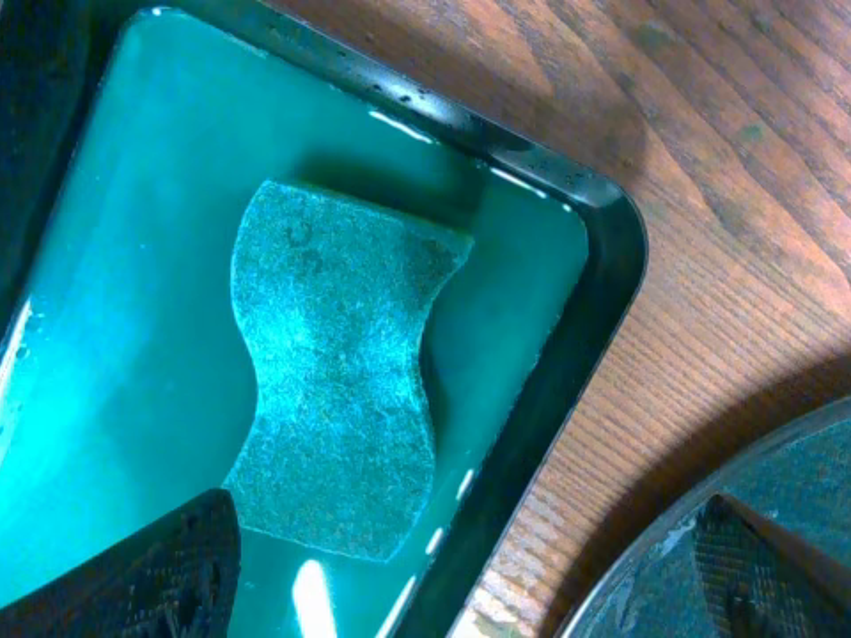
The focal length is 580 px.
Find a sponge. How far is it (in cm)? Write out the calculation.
Location: (332, 362)
Opposite edges: (300, 545), (360, 203)
Apparent size = √((360 − 300)² + (545 − 203)²) = 347 px
Physical size ≈ 11.4 cm
Depth = focal length × physical size / apparent size = 580 × 11.4 / 347 = 19.1 cm
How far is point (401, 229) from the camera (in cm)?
17.4
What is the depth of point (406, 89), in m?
0.17
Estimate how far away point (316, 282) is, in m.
0.17
